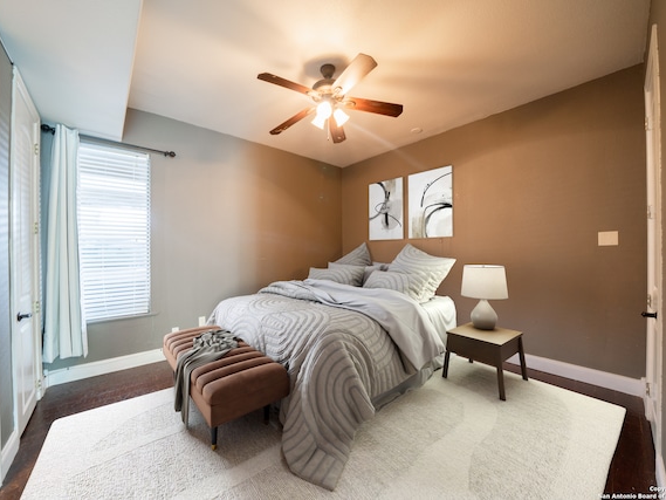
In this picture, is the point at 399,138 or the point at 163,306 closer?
the point at 163,306

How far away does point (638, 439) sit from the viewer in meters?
1.80

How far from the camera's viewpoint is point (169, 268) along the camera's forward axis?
122 inches

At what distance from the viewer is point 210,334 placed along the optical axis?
2175 millimetres

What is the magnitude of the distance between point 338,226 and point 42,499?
4.12m

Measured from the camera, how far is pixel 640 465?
1.58 metres

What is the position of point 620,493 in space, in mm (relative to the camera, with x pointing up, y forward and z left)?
(-1175, 1393, -1385)

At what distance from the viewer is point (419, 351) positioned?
7.31 ft

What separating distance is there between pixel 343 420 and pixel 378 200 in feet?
10.6

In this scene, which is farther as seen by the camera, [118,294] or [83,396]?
[118,294]

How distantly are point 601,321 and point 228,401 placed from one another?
3092 millimetres

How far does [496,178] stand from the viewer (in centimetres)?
312

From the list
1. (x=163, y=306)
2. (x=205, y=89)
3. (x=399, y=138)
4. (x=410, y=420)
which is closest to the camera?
(x=410, y=420)

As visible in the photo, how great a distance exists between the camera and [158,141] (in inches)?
120

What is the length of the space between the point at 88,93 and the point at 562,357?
4.60m

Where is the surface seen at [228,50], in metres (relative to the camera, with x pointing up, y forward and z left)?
(1.50, 2.07, 0.79)

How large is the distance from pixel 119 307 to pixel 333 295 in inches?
87.2

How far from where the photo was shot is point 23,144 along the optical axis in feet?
6.36

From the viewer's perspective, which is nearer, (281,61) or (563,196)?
(281,61)

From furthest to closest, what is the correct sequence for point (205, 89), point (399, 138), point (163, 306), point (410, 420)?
point (399, 138), point (163, 306), point (205, 89), point (410, 420)

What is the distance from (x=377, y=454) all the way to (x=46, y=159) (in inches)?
141

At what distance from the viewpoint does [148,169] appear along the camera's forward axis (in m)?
2.98

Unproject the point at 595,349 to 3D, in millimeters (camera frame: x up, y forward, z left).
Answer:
(-880, 2542, -2308)
